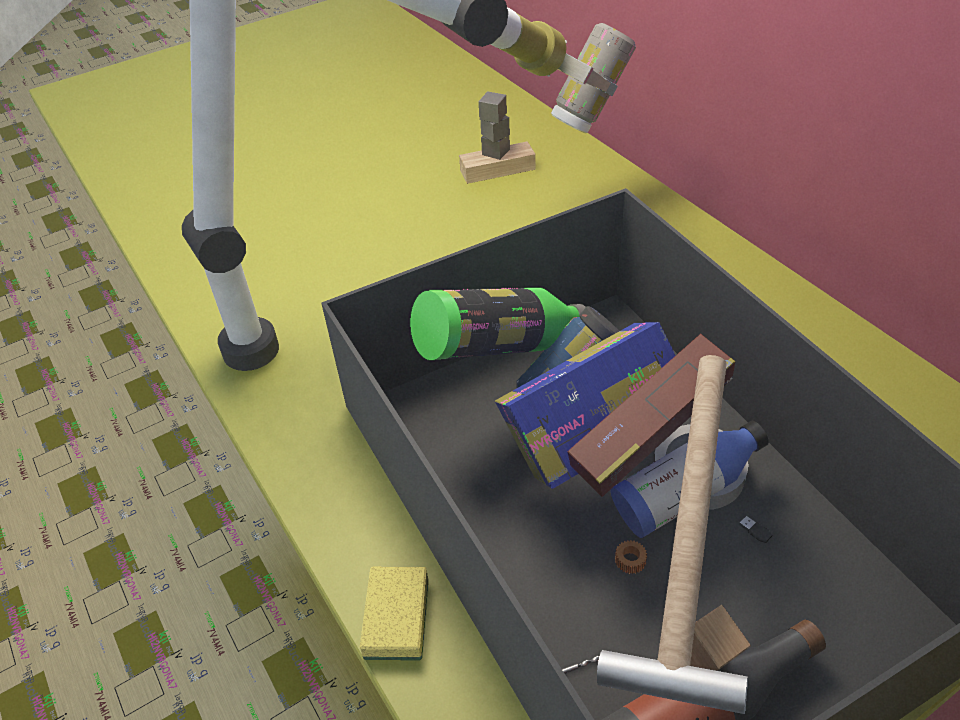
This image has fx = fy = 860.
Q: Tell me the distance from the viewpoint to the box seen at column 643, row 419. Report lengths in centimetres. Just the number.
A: 80.9
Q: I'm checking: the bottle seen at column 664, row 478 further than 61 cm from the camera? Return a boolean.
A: true
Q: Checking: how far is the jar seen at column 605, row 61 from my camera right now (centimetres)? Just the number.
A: 113.2
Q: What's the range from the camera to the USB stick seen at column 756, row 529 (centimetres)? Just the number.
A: 89.5
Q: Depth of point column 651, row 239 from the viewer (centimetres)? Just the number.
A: 104.1
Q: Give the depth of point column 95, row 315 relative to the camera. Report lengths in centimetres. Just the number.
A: 250.7
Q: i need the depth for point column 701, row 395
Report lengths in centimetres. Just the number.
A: 78.1
